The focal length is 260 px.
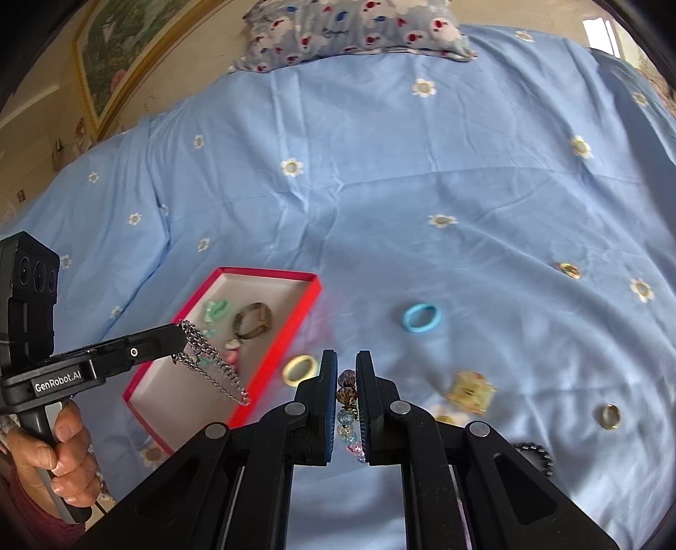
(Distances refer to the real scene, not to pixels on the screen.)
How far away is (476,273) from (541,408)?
17.0 centimetres

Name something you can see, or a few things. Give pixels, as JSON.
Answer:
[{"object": "beaded bracelet", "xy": [348, 405]}]

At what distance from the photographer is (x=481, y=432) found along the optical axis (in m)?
0.06

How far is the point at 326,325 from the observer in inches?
12.19

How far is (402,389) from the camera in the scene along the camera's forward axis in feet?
0.72

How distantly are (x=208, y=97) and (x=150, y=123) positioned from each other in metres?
0.48

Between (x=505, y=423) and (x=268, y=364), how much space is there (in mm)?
235

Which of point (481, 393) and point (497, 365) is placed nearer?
point (481, 393)

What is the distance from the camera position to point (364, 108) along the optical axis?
0.43 metres

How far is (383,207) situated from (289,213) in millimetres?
204

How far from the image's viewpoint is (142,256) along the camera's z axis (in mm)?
639

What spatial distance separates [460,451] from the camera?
62mm

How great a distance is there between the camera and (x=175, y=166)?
0.61 m

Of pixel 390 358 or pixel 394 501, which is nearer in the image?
pixel 394 501

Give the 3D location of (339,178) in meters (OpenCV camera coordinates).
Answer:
(-0.006, -0.225, 0.487)

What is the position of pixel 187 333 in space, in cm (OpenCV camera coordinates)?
(-10.9, 3.0, 15.9)

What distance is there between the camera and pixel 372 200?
1.512 feet

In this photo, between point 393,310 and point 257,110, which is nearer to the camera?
point 393,310
